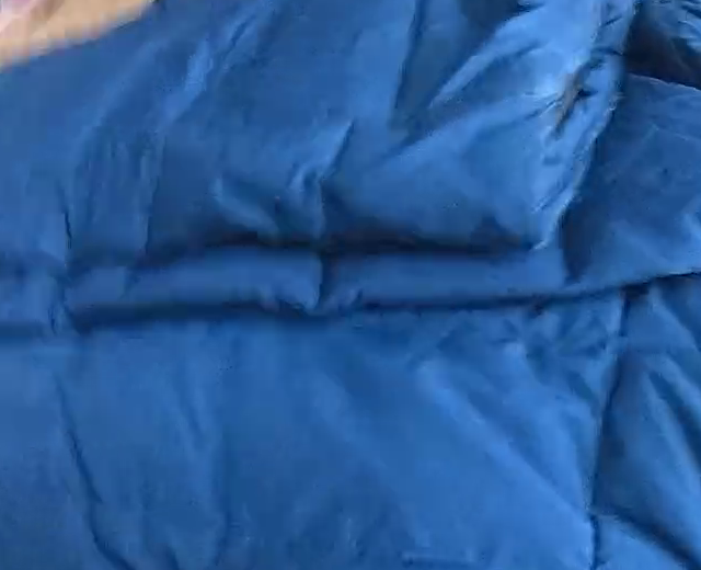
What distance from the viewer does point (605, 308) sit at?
139 millimetres

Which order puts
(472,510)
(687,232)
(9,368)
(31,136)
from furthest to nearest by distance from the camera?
(31,136) > (9,368) > (687,232) > (472,510)

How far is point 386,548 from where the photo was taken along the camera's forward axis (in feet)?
0.378

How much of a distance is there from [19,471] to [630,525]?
14.1 centimetres

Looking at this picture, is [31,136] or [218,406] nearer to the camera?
[218,406]

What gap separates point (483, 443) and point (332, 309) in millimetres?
51

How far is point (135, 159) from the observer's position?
0.193 meters

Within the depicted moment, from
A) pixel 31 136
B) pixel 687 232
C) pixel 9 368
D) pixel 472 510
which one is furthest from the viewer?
pixel 31 136

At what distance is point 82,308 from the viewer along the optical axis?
181 millimetres

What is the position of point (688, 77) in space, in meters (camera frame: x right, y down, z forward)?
(0.095, -0.066, 0.179)

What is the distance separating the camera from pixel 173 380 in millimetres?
156

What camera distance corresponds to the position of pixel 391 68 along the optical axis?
0.577ft

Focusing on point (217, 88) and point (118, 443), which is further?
point (217, 88)

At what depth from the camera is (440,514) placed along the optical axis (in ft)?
0.380

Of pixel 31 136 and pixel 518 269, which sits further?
pixel 31 136

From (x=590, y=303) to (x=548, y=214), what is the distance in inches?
0.87

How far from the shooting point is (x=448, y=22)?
0.187 metres

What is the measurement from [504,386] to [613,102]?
94mm

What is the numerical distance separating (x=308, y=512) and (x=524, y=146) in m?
0.089

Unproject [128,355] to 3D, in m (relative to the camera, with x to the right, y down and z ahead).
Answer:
(-0.057, 0.015, 0.167)

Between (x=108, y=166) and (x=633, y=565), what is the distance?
0.578ft

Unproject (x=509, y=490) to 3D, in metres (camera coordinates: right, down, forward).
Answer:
(0.028, 0.037, 0.116)

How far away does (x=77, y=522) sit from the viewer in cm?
13.8
